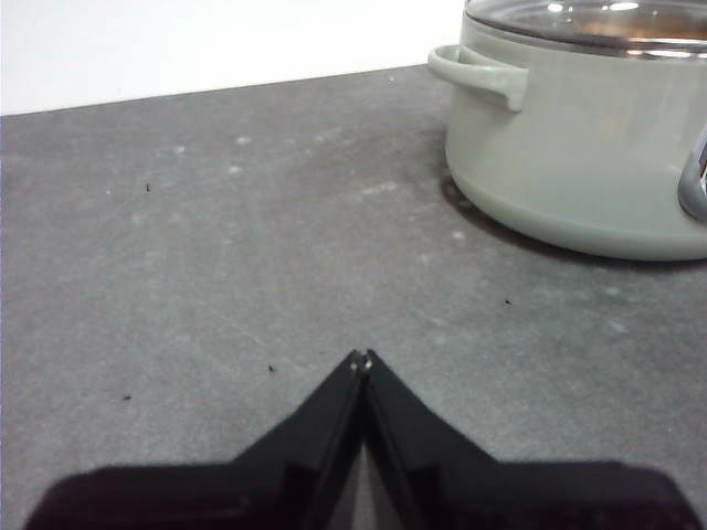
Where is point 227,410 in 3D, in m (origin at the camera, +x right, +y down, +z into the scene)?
(-0.067, 0.072, 0.249)

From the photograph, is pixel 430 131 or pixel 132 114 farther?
pixel 132 114

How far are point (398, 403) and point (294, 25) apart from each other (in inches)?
26.87

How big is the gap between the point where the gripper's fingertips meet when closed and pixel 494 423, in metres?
0.130

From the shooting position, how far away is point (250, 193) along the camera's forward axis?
43.2 centimetres

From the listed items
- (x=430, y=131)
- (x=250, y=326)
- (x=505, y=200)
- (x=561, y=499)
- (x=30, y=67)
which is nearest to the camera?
(x=561, y=499)

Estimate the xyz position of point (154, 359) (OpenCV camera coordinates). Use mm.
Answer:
(-115, 52, 279)

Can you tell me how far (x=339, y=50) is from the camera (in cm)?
71.3

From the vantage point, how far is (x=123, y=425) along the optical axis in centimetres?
24.4

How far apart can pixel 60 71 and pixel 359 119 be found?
38.0 cm

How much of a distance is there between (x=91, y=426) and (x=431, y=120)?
0.442m

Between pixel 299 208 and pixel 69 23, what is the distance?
42.5 centimetres

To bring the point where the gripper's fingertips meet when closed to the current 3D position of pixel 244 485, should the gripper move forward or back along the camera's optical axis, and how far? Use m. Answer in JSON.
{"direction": "back", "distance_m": 0.078}

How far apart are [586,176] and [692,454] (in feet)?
0.494

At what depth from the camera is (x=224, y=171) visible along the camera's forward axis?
0.470 metres

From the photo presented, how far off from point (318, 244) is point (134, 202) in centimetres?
17.5

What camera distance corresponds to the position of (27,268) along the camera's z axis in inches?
13.88

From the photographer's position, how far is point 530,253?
0.344 metres

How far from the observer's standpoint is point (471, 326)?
0.289 metres

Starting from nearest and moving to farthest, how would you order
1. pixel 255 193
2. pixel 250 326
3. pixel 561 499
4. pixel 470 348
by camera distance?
pixel 561 499 → pixel 470 348 → pixel 250 326 → pixel 255 193

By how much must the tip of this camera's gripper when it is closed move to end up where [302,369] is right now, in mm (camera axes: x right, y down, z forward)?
(-32, 29, 136)

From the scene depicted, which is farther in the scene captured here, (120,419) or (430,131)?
(430,131)

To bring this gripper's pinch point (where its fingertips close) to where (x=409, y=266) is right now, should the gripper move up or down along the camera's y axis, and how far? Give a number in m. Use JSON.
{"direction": "up", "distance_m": 0.026}

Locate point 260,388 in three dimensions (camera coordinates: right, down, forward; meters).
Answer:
(-0.052, 0.063, 0.259)

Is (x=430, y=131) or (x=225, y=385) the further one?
(x=430, y=131)

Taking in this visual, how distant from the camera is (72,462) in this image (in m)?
0.229

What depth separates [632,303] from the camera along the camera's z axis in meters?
0.300
